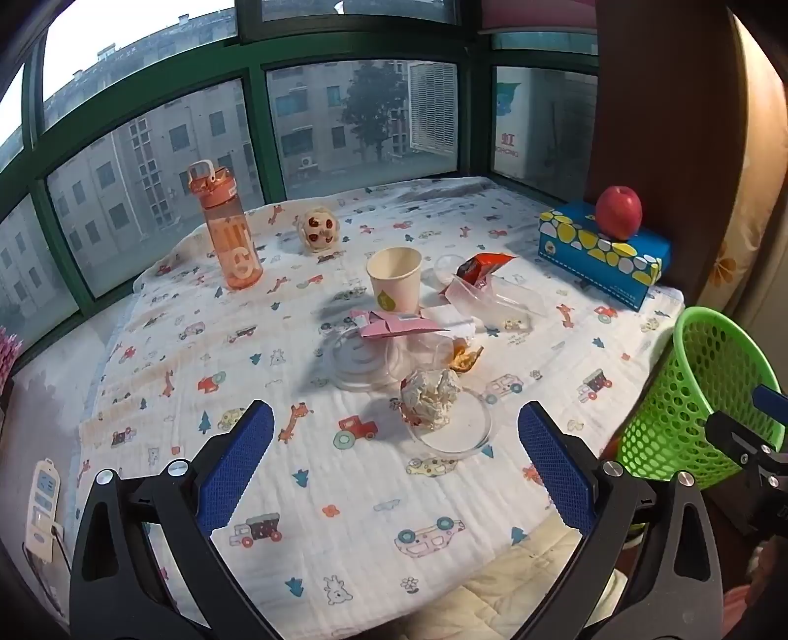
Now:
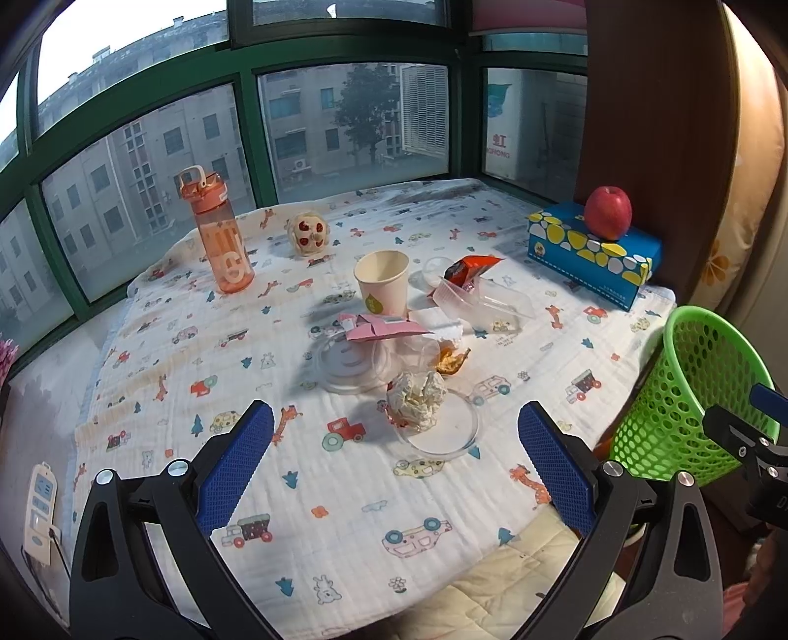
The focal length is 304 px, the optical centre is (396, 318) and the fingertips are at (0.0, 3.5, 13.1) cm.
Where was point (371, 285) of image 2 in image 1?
[384, 281]
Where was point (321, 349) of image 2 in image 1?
[332, 346]
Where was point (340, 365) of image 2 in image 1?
[351, 362]
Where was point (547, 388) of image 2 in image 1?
[559, 387]
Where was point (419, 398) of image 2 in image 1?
[434, 396]
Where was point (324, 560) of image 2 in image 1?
[334, 560]
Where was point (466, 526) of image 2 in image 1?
[479, 525]
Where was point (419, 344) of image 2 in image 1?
[433, 342]
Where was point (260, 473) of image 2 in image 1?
[268, 471]
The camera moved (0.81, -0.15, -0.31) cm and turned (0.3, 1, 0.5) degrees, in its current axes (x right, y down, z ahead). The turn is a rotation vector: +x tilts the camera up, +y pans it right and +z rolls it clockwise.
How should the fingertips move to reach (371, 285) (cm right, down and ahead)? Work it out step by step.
Same point in image 1: (384, 281)
Lens distortion: small
Without the rotation = (384, 281) rotated by (-0.3, -1, -0.5) degrees = (378, 283)
Disparity in x = 378 - 371 = 7 px, too small to triangulate
Depth ≈ 34.2 cm
Right of the camera = (x - centre x) × depth / focal length = (371 - 396) × 34.2 / 304 = -2.8 cm
Down from the camera = (y - centre y) × depth / focal length = (285 - 318) × 34.2 / 304 = -3.7 cm
Offset = (right, down, depth) - fingertips = (-2.8, -3.7, 34.2) - (0.0, 3.5, 13.1) = (-2.8, -7.2, 21.1) cm
Between the fingers? no
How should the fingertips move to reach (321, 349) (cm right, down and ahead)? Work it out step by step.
Same point in image 1: (332, 346)
Lens distortion: small
Without the rotation = (332, 346) rotated by (-0.3, -1, -0.5) degrees = (327, 348)
Disparity in x = 327 - 321 = 6 px, too small to triangulate
Depth ≈ 35.2 cm
Right of the camera ≈ -8.8 cm
Down from the camera ≈ 3.7 cm
Offset = (right, down, depth) - fingertips = (-8.8, 3.7, 35.2) - (0.0, 3.5, 13.1) = (-8.8, 0.2, 22.1) cm
Between the fingers? no
